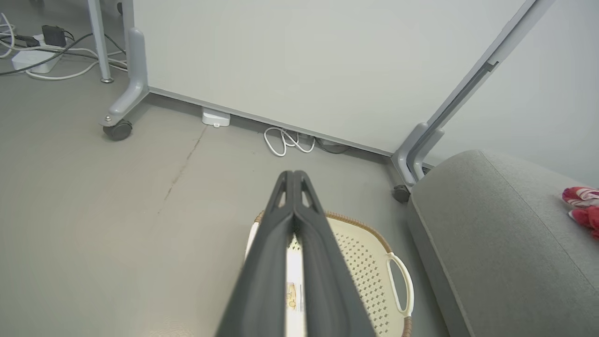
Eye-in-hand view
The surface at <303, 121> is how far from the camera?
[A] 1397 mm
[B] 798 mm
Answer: [B] 798 mm
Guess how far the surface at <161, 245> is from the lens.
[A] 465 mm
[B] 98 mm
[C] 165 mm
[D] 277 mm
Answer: [A] 465 mm
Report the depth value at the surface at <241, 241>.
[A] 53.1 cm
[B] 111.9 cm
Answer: [A] 53.1 cm
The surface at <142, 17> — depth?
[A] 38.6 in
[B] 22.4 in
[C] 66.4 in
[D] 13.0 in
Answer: [B] 22.4 in
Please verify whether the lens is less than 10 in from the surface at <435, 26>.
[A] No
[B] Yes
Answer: [A] No
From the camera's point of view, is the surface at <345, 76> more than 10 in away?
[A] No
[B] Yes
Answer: [B] Yes
